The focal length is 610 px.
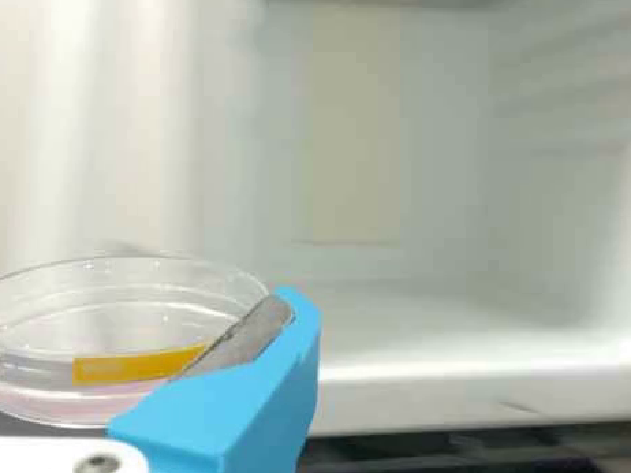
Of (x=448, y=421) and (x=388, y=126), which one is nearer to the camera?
(x=448, y=421)

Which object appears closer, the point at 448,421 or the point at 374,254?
the point at 448,421

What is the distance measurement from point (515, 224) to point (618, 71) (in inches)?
6.45

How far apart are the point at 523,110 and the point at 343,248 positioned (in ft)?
0.690

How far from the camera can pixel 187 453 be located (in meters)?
0.070

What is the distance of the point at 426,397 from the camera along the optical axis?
14.00 inches

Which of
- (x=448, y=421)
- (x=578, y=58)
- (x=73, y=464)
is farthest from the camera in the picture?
(x=578, y=58)

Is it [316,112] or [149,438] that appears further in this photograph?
[316,112]

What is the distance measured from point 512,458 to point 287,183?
13.61 inches

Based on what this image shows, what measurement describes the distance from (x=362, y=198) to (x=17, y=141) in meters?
0.531

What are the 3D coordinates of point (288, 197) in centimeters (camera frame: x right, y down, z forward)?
(-2.7, -3.9, 61.6)

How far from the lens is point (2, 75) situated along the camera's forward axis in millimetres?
853

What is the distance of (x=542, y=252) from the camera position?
1.730 ft

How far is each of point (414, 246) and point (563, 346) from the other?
242 mm

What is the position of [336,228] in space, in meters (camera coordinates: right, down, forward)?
(0.021, -0.008, 0.622)

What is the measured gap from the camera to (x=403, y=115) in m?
0.611

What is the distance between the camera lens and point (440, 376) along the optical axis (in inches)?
14.04

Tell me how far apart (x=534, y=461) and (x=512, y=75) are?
36.6cm

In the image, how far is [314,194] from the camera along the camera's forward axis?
617 millimetres

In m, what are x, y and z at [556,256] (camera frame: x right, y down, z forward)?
(0.194, 0.016, 0.507)

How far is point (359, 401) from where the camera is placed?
0.349 meters

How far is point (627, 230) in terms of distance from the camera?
0.430 metres

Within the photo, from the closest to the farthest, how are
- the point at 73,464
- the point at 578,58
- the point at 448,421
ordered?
the point at 73,464
the point at 448,421
the point at 578,58
